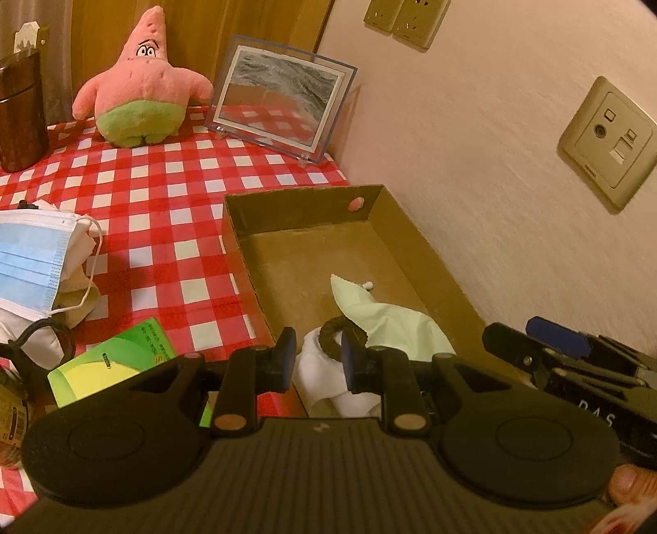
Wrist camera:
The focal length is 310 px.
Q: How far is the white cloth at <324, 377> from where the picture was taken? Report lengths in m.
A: ~0.238 m
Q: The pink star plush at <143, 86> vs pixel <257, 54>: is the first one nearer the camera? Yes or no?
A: yes
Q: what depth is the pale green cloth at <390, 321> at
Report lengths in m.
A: ~0.274 m
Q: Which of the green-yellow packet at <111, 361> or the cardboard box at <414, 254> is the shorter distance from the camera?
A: the green-yellow packet
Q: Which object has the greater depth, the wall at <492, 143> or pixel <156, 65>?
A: pixel <156, 65>
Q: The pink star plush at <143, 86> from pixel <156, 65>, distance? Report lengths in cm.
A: ~4.7 cm
